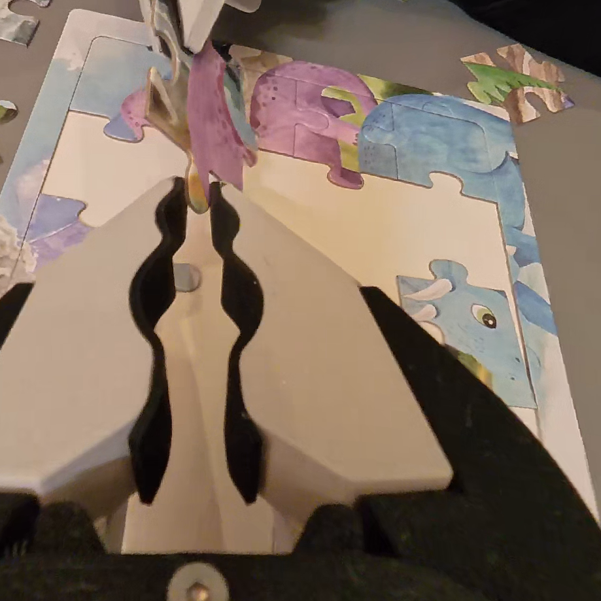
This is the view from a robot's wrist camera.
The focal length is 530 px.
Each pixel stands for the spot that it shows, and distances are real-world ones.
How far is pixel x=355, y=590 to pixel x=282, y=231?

7.1 centimeters

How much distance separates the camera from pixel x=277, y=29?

24.7 centimeters

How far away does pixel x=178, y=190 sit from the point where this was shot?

12.2 centimeters

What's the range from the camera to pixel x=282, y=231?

11.2 centimeters

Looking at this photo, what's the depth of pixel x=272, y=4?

25.4 centimeters

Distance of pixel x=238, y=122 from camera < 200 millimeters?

yep

